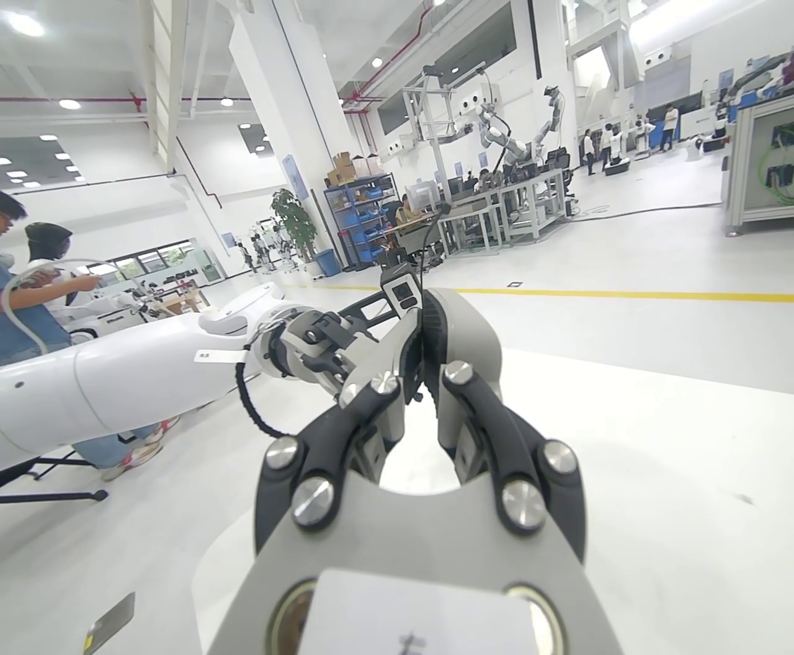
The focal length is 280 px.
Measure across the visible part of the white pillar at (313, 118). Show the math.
Actual size ≈ 129.4 cm
Edges: (269, 137), (340, 107)
Apparent size = √((340 - 269)² + (137 - 107)²) = 77 px
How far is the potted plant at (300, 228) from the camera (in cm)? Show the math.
Actual size ≈ 127.3 cm
Edges: (277, 191), (315, 252)
Apparent size = √((315 - 277)² + (252 - 191)²) = 72 px
Distance from the camera = focal length · actual size / apparent size = 280 · 127.3 / 72 = 495.1 cm
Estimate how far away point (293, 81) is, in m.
4.32
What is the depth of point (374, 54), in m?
5.82
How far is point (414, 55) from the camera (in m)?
6.03
